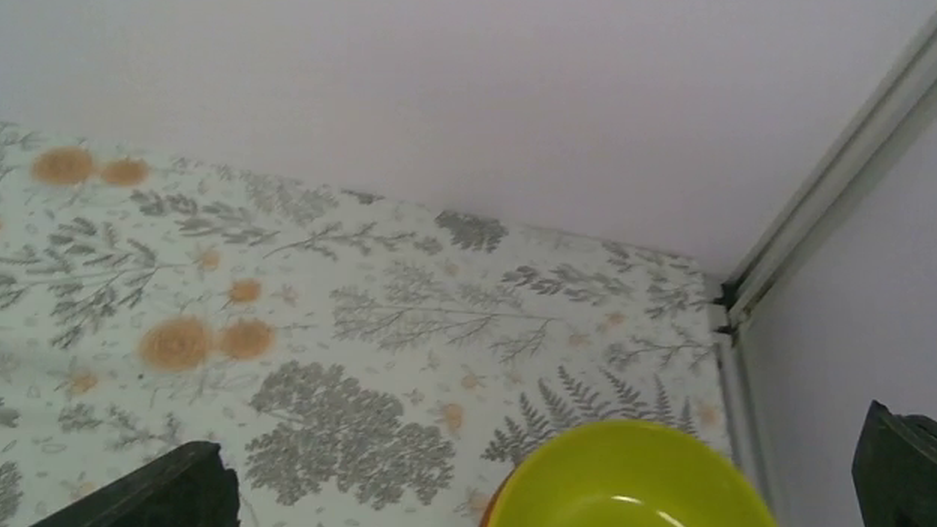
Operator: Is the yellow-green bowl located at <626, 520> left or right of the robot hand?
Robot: Right.
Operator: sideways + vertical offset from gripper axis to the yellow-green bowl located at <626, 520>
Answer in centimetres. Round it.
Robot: Right: 4cm, down: 16cm.
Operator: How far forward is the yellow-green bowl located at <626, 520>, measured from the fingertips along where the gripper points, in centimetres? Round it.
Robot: 13cm.
